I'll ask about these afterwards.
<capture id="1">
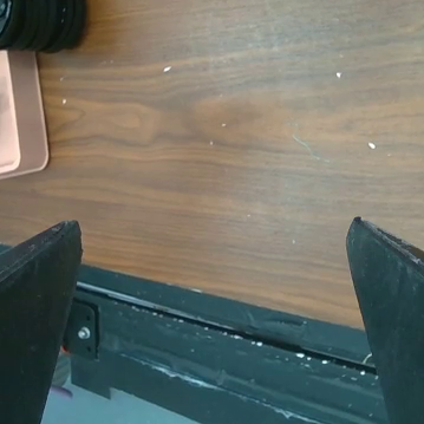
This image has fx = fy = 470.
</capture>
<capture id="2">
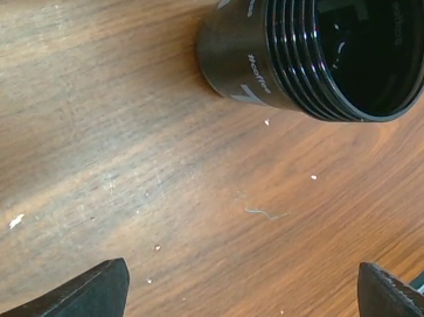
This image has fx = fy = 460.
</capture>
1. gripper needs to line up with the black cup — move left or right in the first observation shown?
Left.
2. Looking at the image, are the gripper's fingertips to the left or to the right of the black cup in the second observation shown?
Left.
